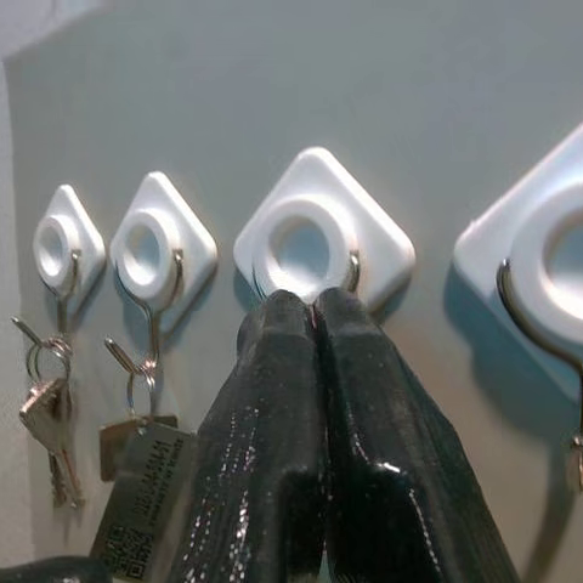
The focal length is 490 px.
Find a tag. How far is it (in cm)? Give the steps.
Position in the image: (159, 456)
Opposite edges: (111, 490), (170, 511)
Span in the image = √((170 - 111)² + (511 - 490)²) = 63 px
Real span ≈ 1.9 cm
Depth = focal length × real span / span in the image = 490 × 1.9 / 63 = 14.8 cm
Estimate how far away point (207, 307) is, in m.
0.15
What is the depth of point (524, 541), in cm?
9.7
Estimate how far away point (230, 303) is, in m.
0.15
